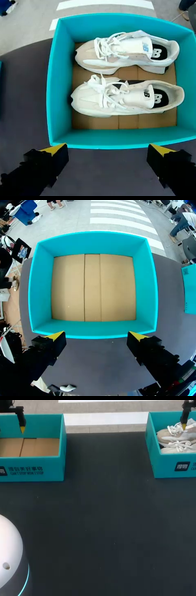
Q1. The spot at pixel 135,93 and the spot at pixel 82,126: which one is nearer to the camera?
A1. the spot at pixel 135,93

Q2. Does the shoebox at 57,80 appear deeper in the image than the spot at pixel 42,73? True or false?
A2. false

Q3. The spot at pixel 71,43 vs the spot at pixel 93,78: is the first one farther from the camera? True or false?
A3. true

Q4. what is distance of the spot at pixel 180,119 to the camera
Spell it out.
A4. twenty-eight centimetres

Q5. What's the camera's distance to the spot at pixel 114,58? Spell it out.
A5. twenty-five centimetres

